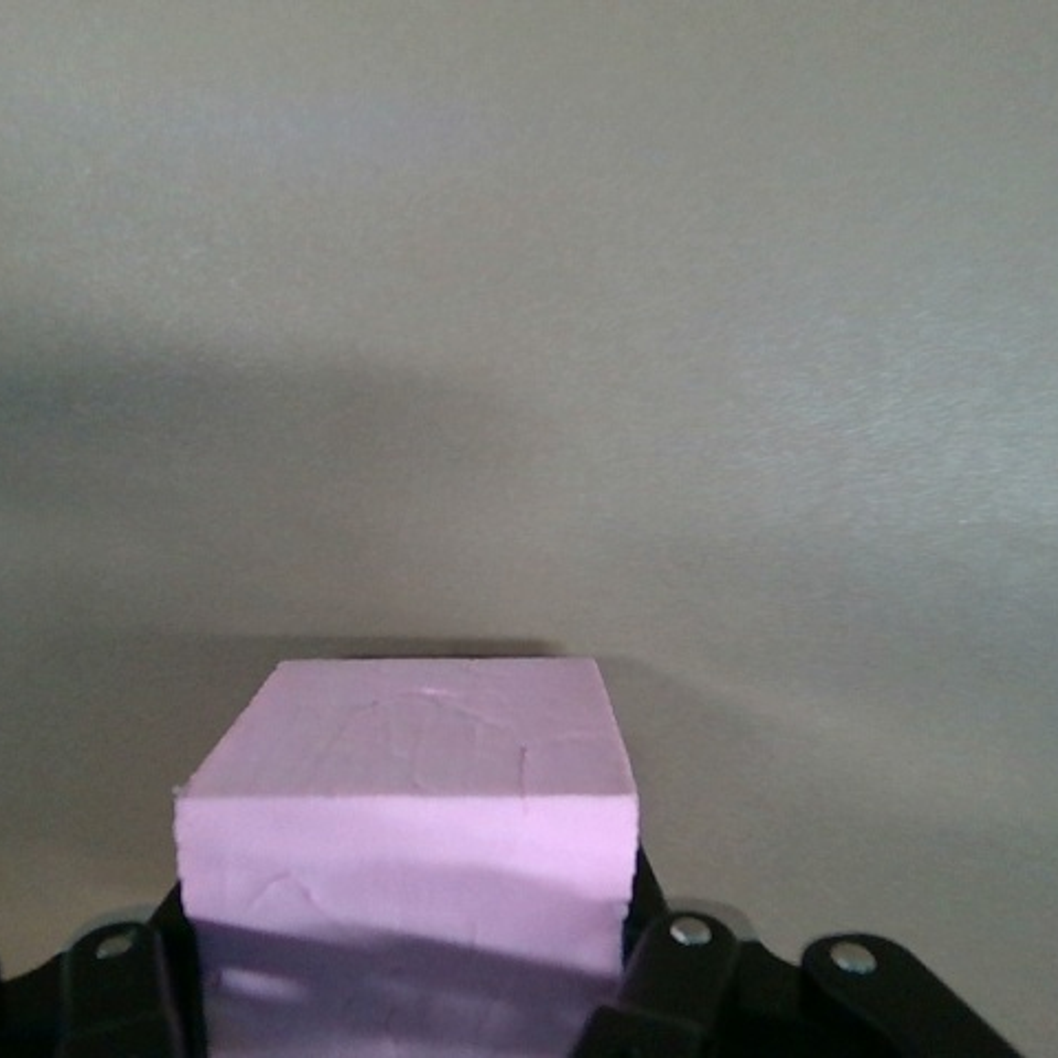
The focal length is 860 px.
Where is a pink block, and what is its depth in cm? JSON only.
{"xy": [406, 838], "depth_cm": 11.2}
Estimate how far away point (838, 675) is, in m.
0.184
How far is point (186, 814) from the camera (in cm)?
11.2
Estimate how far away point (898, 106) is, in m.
0.168
